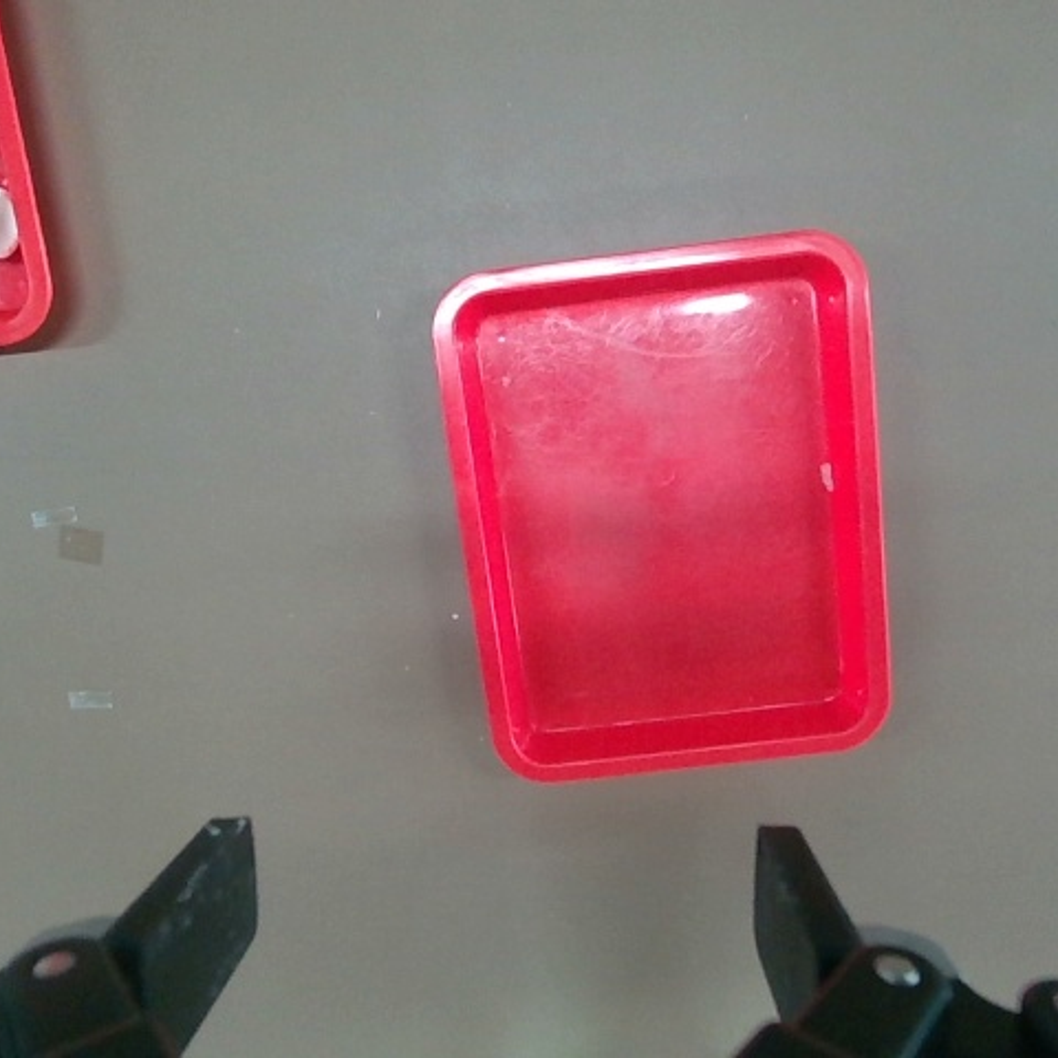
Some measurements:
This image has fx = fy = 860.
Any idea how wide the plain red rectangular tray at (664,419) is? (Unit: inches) I'd say 10.4 inches.
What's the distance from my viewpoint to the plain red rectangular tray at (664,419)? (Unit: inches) Somewhere near 21.7 inches.
